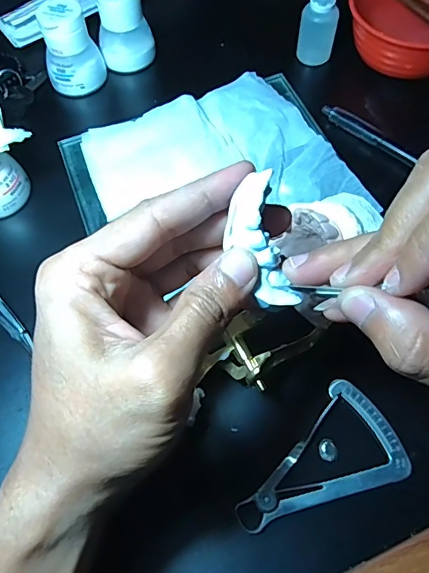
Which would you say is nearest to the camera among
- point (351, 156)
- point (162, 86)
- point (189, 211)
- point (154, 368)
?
point (154, 368)

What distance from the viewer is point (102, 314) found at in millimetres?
175

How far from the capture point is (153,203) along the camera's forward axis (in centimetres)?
18.4

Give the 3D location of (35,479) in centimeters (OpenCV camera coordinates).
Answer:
(-6.5, 7.0, 16.9)

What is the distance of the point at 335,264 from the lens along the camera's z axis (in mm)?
182

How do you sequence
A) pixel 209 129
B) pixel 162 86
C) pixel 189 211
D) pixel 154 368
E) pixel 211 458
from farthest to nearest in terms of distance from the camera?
pixel 162 86 > pixel 209 129 > pixel 211 458 > pixel 189 211 > pixel 154 368

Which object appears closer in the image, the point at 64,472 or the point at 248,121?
the point at 64,472

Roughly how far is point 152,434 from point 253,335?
12.9 centimetres

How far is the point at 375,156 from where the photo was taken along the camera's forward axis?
0.386m

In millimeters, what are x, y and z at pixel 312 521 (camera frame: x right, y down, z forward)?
(58, 140, 283)

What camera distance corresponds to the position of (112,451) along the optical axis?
16.2 cm

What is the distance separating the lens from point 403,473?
0.268m

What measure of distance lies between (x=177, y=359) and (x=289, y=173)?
22.8 cm

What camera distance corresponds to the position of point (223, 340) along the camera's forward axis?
283 mm

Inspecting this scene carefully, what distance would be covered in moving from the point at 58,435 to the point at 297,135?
0.292m

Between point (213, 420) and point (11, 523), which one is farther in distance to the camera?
point (213, 420)

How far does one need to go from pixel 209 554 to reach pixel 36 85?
396 millimetres

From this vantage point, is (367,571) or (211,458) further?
(211,458)

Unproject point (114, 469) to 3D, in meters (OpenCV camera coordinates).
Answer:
(-0.036, 0.065, 0.166)

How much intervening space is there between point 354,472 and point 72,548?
6.44 inches

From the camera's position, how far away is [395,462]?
0.888 ft

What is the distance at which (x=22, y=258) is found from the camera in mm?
397

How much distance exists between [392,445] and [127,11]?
0.381 metres
